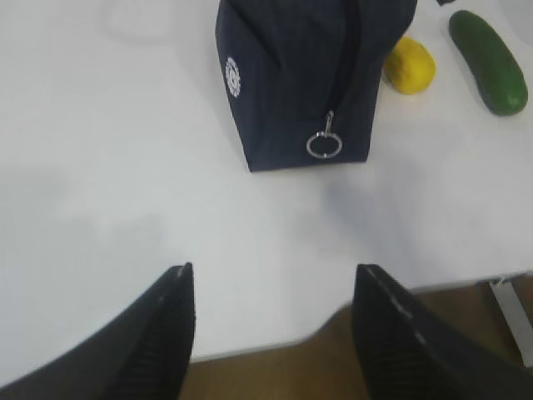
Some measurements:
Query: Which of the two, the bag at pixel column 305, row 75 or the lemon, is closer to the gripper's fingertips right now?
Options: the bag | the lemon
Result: the bag
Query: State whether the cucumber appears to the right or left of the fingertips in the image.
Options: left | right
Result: right
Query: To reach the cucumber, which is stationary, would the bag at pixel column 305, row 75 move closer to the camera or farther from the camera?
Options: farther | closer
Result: farther
